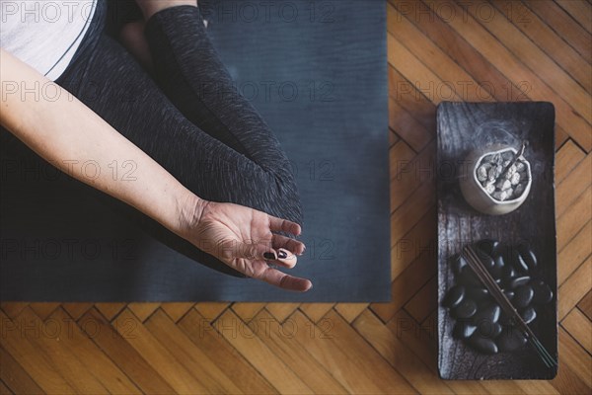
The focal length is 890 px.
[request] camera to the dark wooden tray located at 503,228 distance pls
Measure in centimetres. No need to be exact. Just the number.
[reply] 146
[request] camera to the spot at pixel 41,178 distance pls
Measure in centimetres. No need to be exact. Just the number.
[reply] 148
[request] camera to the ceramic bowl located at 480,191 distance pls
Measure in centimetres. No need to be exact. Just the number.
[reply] 140
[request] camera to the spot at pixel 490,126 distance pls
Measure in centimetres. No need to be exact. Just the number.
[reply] 147
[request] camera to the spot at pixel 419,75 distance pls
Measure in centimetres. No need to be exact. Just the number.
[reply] 155
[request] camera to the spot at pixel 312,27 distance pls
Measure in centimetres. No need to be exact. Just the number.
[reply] 152
